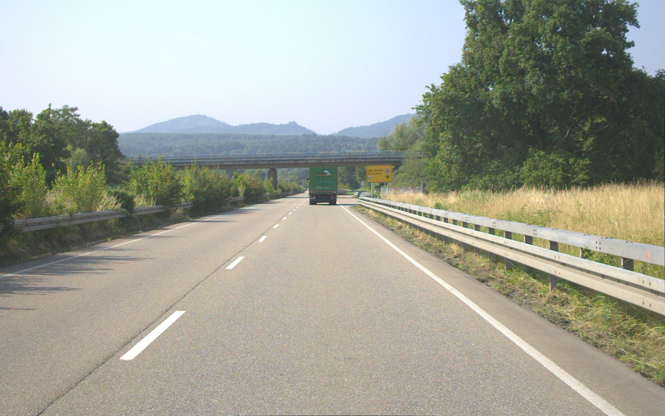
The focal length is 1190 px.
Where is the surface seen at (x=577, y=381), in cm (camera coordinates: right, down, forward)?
(200, 143, 959)

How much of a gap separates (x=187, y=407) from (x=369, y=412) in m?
1.30

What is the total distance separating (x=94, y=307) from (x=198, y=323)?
2.40m

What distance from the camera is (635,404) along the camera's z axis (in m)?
8.55

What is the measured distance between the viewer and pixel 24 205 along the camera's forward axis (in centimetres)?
2652

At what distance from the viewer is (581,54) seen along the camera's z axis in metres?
77.1

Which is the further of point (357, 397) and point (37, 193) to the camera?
point (37, 193)

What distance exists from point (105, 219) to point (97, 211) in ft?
2.31

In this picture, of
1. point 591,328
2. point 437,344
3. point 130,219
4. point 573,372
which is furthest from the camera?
point 130,219

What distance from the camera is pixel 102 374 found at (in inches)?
391

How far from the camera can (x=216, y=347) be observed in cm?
1159

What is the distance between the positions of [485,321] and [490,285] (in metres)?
5.08

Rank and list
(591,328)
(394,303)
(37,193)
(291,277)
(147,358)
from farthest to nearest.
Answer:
1. (37,193)
2. (291,277)
3. (394,303)
4. (591,328)
5. (147,358)

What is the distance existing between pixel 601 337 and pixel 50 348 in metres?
5.91

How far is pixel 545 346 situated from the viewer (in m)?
11.7

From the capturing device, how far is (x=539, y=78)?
78.3 meters

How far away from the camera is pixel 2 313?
14656 mm

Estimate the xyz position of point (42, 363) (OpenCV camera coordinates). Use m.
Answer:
(-2.57, 1.41, 10.57)

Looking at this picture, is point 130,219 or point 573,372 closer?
point 573,372

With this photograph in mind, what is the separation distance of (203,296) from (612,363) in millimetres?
7787

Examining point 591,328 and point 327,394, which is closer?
point 327,394

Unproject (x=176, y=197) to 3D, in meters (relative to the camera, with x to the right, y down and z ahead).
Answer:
(-6.95, -0.29, 53.59)

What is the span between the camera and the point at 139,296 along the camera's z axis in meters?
16.9
